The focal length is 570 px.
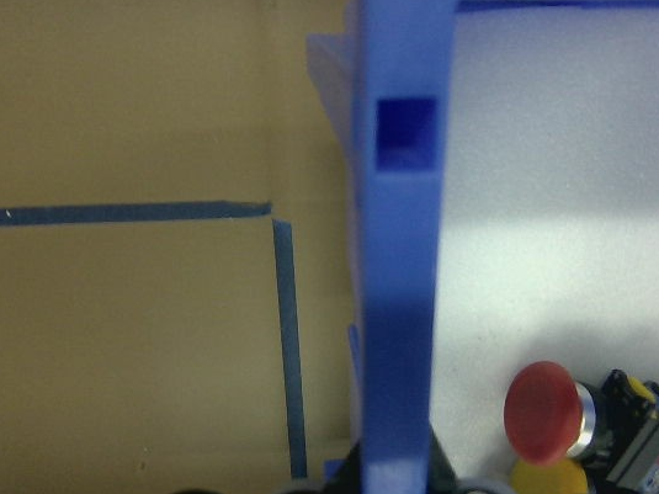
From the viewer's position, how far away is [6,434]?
34.5cm

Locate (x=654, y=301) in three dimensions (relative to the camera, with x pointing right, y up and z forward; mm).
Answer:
(118, -20, 202)

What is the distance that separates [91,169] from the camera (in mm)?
301

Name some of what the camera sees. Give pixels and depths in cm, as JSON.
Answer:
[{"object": "red push-button", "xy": [551, 410], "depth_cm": 19.6}]

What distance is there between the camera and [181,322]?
1.078 ft

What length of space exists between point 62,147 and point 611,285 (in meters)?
0.27

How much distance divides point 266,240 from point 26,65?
145 millimetres

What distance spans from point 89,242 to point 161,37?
114 millimetres

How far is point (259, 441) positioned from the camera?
0.35 metres

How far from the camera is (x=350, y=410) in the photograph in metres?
0.35

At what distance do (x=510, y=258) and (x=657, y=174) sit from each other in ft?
0.18

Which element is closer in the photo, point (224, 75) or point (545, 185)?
point (545, 185)

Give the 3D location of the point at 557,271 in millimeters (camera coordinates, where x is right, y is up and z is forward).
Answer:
(79, -9, 195)

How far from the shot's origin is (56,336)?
0.33 meters

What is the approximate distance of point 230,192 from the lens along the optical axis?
0.31 meters

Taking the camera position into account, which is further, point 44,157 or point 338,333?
point 338,333

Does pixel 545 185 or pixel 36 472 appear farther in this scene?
pixel 36 472

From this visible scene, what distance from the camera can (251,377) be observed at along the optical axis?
1.120ft
